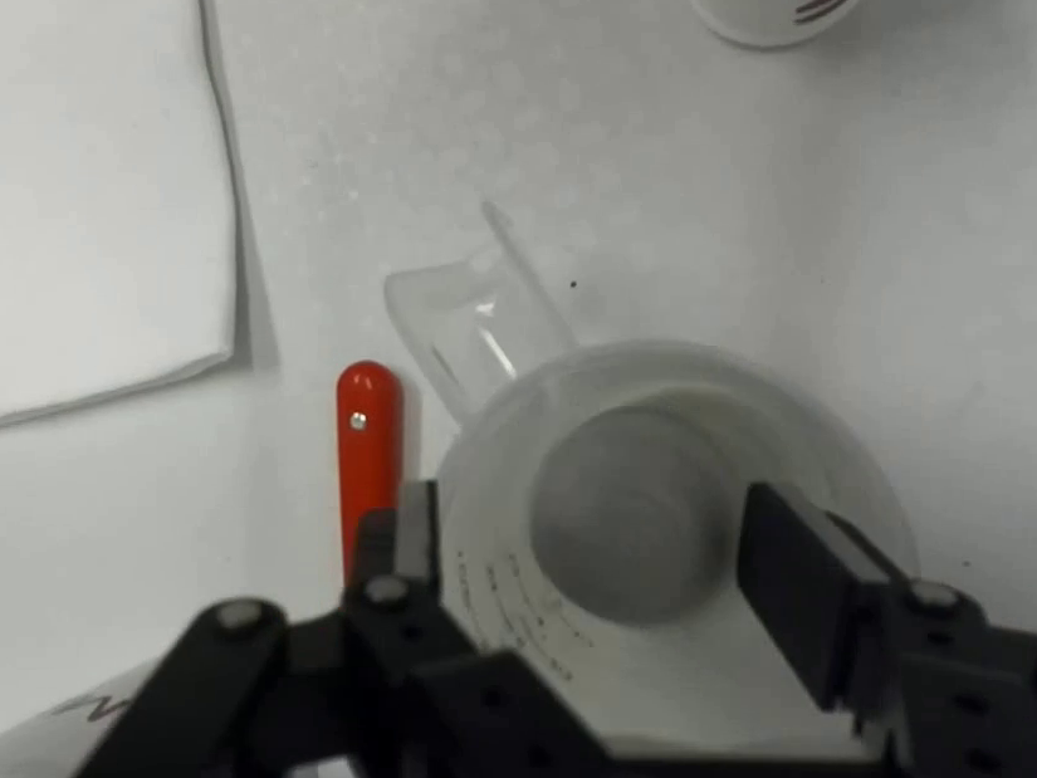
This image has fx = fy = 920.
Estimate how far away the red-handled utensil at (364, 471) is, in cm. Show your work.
Real size ≈ 1.8 cm
Opposite edges: (338, 471), (402, 471)
Size in the image = 402 - 338 = 64 px
Depth = focal length · real size / size in the image = 920 · 1.8 / 64 = 25.9 cm
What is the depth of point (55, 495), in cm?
31.8
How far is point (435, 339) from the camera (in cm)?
25.8
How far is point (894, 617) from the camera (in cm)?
12.1
